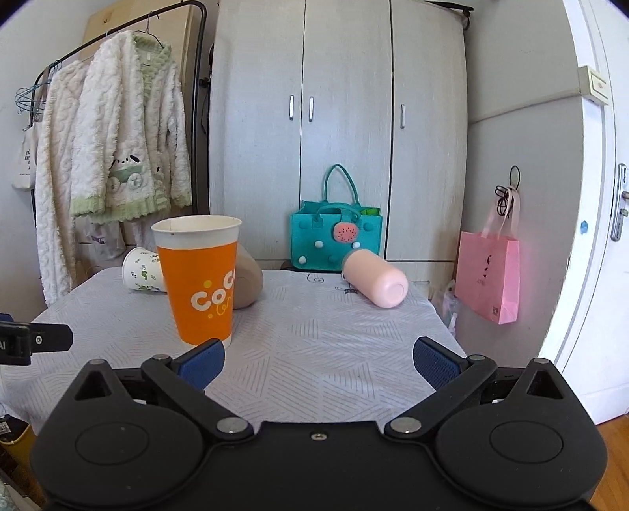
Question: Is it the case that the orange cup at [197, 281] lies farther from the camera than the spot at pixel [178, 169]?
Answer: No.

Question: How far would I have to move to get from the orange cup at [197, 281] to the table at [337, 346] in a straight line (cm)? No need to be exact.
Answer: 17 cm.

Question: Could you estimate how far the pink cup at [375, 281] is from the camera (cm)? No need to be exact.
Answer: 40 cm.

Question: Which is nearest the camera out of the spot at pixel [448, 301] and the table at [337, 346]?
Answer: The table at [337, 346].

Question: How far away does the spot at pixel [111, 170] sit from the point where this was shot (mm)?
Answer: 695 mm.

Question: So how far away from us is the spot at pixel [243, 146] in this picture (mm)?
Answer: 1041 mm.

